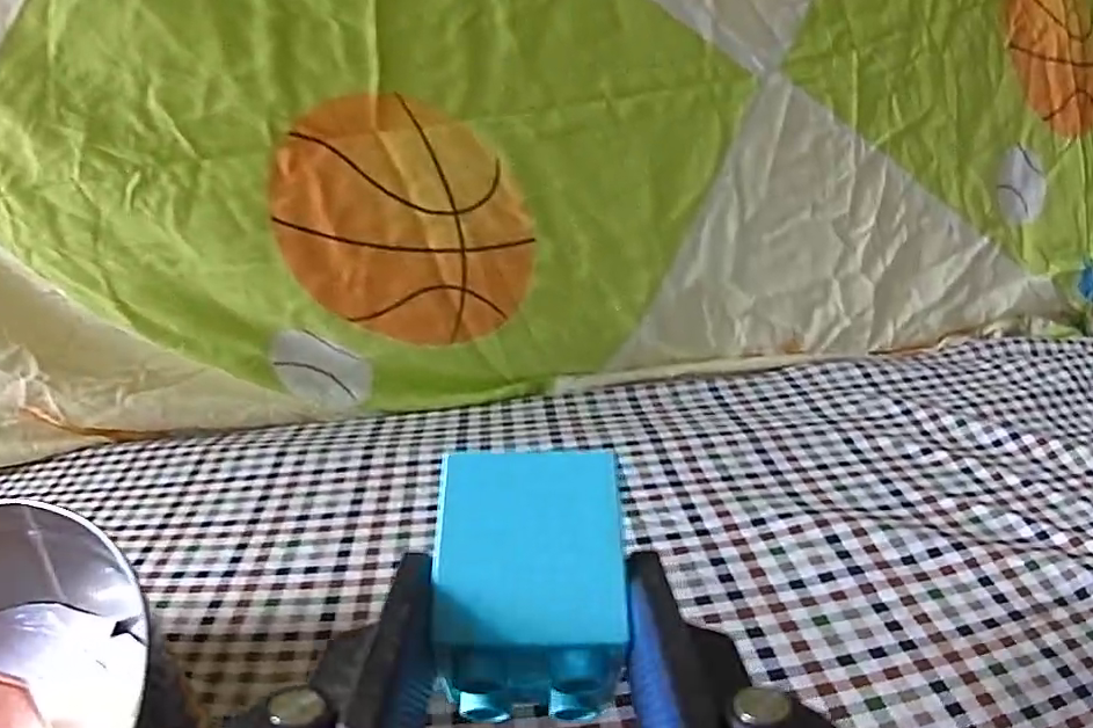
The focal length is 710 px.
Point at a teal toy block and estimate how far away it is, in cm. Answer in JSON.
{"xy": [532, 624], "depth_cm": 10.5}
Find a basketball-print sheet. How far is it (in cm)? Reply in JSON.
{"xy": [190, 12], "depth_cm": 32.8}
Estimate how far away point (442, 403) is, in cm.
46.8
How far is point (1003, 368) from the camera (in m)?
0.44
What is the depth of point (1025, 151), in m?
0.45
